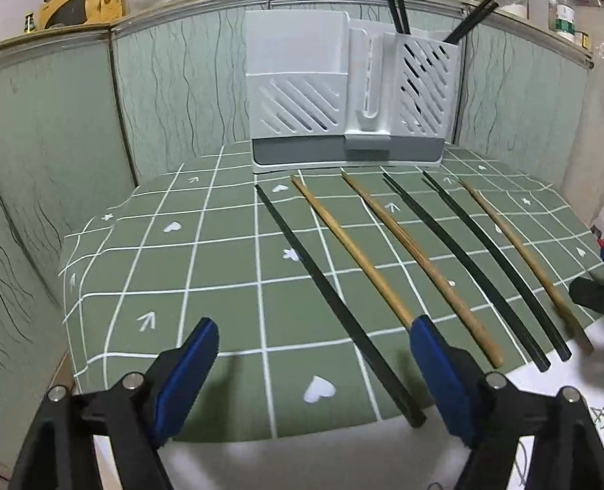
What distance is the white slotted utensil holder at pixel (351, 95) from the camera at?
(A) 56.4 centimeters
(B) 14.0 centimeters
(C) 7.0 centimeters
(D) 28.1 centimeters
(D)
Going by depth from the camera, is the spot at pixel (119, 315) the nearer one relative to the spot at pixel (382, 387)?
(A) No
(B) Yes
(A)
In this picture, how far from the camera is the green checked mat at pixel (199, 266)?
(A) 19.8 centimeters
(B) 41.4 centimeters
(A)
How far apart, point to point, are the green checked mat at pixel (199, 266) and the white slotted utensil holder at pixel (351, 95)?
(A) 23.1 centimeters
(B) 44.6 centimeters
(A)
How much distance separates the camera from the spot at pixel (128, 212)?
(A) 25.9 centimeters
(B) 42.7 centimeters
(A)
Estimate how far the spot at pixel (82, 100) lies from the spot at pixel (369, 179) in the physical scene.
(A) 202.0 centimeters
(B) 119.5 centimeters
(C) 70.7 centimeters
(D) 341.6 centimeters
(C)
